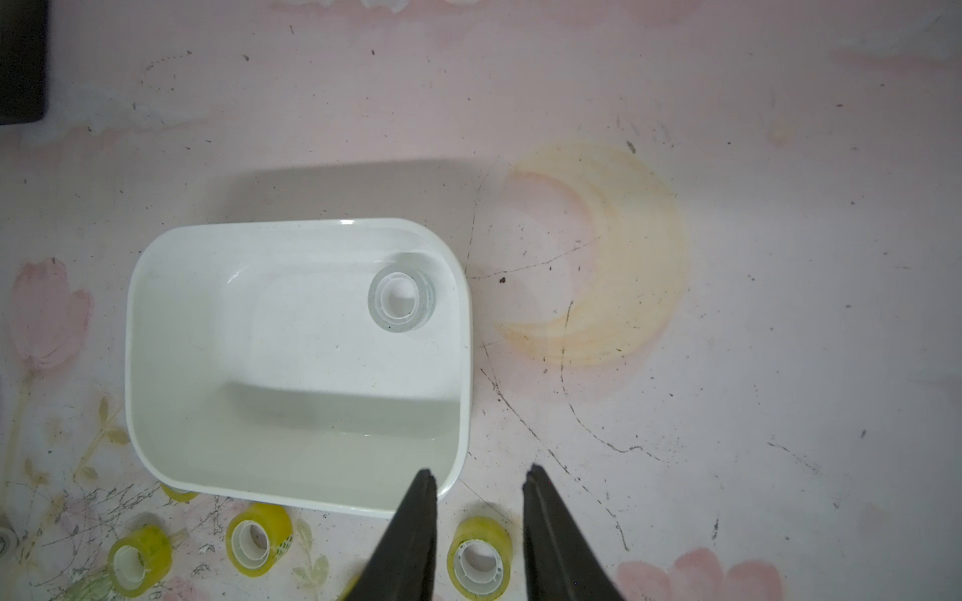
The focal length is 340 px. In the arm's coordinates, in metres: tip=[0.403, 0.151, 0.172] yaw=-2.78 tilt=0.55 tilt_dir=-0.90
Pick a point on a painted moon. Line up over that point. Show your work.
Painted moon: at (623, 309)
Going straight down, the gripper lands at: (515, 381)
Error right in the picture ≈ 0.074 m
Error up in the picture ≈ 0.050 m
Picture right, in the arm's axes = (cos(yaw), sin(yaw)) = (cos(-2.78), sin(-2.78)) = (-0.935, -0.354)
Picture up, in the arm's axes = (-sin(yaw), cos(yaw)) = (0.354, -0.935)
Move = error right * picture right + error up * picture up = 0.074 * (-0.935, -0.354) + 0.050 * (0.354, -0.935) = (-0.051, -0.073) m
Target = tip + move = (0.403, 0.151) + (-0.051, -0.073) = (0.352, 0.078) m
Length of the move = sqrt((-0.051)^2 + (-0.073)^2) = 0.089 m
Already lined up (within 0.02 m)? 0.089 >= 0.02, so no
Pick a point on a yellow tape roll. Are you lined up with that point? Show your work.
Yellow tape roll: at (258, 531)
Going straight down, the gripper lands at: (515, 381)
Error right in the picture ≈ -0.220 m
Error up in the picture ≈ -0.130 m
Picture right, in the arm's axes = (cos(yaw), sin(yaw)) = (cos(-2.78), sin(-2.78)) = (-0.935, -0.354)
Picture up, in the arm's axes = (-sin(yaw), cos(yaw)) = (0.354, -0.935)
Move = error right * picture right + error up * picture up = -0.220 * (-0.935, -0.354) + (-0.130) * (0.354, -0.935) = (0.160, 0.199) m
Target = tip + move = (0.403, 0.151) + (0.160, 0.199) = (0.563, 0.350) m
Length of the move = sqrt(0.160^2 + 0.199^2) = 0.255 m
Lined up (within 0.02 m)? 0.255 >= 0.02, so no
